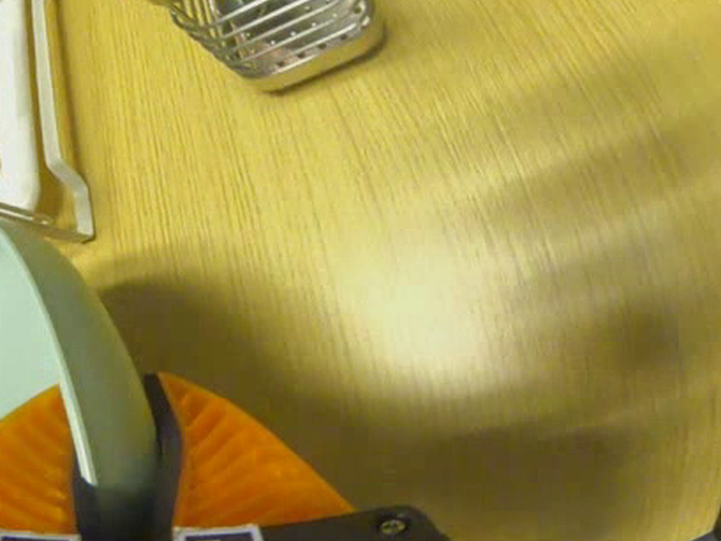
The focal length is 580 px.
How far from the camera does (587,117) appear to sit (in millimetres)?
214

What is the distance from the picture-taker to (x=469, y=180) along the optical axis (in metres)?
0.23

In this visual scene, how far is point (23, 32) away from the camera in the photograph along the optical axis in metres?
0.30

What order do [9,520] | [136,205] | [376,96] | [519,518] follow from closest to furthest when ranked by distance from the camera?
1. [9,520]
2. [519,518]
3. [376,96]
4. [136,205]

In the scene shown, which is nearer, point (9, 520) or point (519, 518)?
point (9, 520)

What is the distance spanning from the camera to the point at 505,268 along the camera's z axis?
0.717ft

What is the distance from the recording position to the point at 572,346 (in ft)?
0.68

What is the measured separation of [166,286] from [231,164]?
0.239ft

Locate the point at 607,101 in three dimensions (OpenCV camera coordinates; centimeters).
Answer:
(10.6, -6.7, 21.2)

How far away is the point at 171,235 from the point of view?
10.47 inches

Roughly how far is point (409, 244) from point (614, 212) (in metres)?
0.08

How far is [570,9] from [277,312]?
0.20 metres

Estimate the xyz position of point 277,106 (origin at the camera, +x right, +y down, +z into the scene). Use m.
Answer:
(-0.037, -0.087, 0.258)

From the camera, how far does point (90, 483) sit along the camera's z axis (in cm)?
9.4

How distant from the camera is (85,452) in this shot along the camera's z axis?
9.8cm

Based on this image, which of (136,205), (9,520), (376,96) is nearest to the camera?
(9,520)

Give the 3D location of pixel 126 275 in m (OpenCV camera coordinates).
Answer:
(-0.115, 0.005, 0.271)

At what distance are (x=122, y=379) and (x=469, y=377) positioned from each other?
13.8 centimetres

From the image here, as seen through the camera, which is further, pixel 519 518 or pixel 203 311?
pixel 203 311

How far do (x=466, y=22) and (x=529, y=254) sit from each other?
116mm

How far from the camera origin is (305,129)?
0.824 ft

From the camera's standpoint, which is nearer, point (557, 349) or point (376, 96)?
point (557, 349)

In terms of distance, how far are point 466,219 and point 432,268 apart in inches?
0.98
